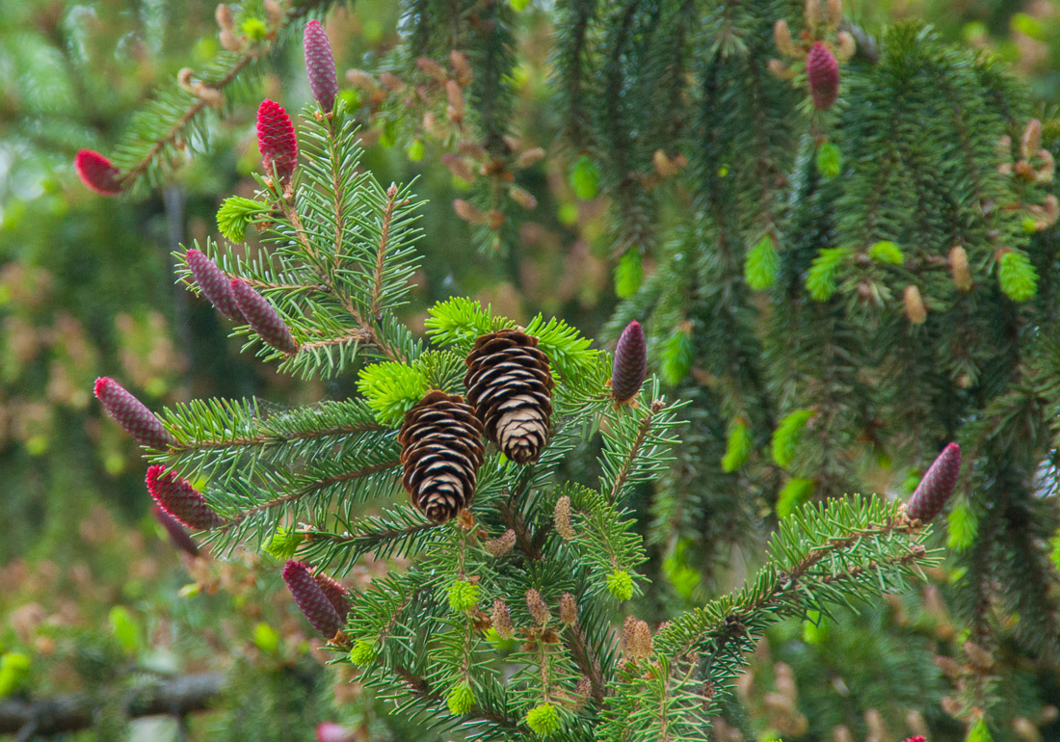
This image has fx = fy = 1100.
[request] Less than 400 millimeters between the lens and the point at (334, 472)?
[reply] No.
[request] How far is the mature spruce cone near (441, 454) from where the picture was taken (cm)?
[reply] 46.9 centimeters.
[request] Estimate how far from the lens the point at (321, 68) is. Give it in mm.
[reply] 524 millimeters.
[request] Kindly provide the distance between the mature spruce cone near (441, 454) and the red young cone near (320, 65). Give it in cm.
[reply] 19.9 centimeters.
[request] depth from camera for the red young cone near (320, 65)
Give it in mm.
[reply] 523 millimeters.
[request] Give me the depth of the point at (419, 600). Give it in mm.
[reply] 513 millimeters.
